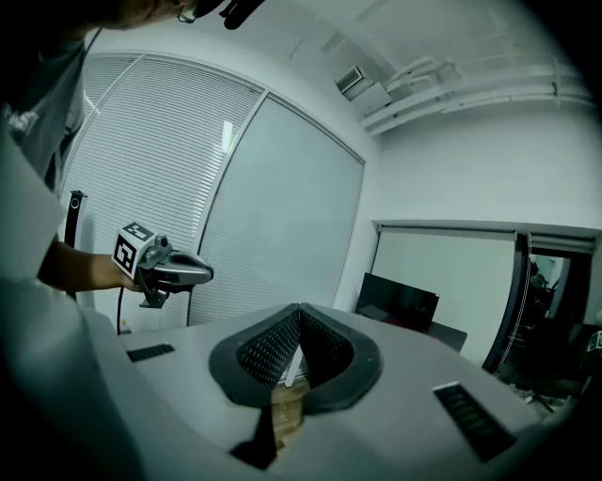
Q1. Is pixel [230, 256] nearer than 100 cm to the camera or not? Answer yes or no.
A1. yes

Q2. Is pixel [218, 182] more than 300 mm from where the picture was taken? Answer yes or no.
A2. yes

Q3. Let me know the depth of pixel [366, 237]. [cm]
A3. approximately 144.2 cm

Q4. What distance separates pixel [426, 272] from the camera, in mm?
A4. approximately 983 mm

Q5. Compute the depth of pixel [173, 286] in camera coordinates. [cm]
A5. approximately 19.5 cm

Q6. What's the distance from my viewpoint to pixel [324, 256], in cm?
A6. approximately 116.2 cm

